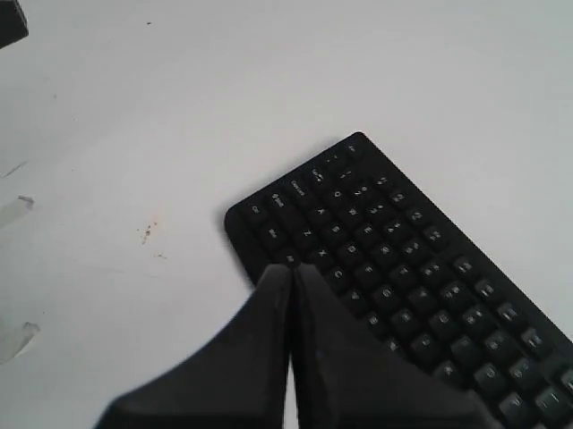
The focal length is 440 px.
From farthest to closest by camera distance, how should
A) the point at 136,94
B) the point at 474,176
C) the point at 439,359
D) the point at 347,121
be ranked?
the point at 136,94 > the point at 347,121 > the point at 474,176 > the point at 439,359

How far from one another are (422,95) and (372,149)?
0.095 meters

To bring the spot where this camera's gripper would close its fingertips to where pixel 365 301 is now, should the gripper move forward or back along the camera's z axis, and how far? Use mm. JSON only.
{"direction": "forward", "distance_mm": 170}

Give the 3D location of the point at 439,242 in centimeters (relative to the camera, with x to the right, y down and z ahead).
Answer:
(10.6, 3.1, 30.6)

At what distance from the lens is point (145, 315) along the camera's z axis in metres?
0.314

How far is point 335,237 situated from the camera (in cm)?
31.5

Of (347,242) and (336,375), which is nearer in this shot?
(336,375)

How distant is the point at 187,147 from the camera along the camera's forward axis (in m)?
0.393

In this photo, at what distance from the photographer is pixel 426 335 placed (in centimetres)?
27.5

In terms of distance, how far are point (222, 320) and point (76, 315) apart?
10.5cm

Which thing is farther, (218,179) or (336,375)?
(218,179)

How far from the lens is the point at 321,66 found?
43.5cm

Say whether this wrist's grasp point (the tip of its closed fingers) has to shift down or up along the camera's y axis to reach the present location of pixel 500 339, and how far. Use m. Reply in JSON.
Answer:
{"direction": "down", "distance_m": 0.053}

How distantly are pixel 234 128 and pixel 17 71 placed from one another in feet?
0.810

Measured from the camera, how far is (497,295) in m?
0.284

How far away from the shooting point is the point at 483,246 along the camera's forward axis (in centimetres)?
32.6

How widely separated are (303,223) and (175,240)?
0.103 metres

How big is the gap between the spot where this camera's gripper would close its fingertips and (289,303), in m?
0.026

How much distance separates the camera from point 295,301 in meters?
0.099

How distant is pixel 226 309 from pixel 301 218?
84 millimetres

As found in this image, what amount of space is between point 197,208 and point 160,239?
37mm

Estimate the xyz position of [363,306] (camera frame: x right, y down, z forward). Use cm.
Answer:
(5.0, 7.1, 28.8)

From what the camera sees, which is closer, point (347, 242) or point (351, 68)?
point (347, 242)

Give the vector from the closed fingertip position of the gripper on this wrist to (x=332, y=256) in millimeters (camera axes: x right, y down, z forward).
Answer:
(31, 8, 189)

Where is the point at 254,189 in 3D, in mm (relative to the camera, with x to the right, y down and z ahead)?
(-26, -7, 365)

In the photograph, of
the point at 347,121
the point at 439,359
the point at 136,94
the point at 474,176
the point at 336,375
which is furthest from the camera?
the point at 136,94

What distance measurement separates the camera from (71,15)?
0.503 metres
